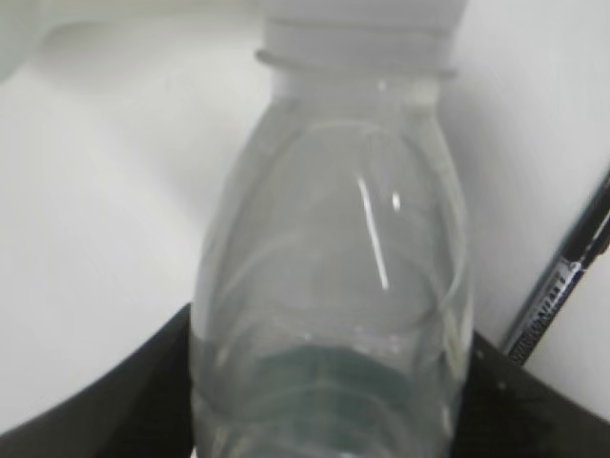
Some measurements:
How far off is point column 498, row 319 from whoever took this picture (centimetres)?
19.9 cm.
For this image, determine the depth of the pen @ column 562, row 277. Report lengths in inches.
7.3 in.
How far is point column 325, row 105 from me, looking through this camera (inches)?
7.3 in.
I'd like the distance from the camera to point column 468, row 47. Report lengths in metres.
0.167 m.
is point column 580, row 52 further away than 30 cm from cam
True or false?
False.
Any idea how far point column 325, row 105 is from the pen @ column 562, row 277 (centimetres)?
11.5 cm.
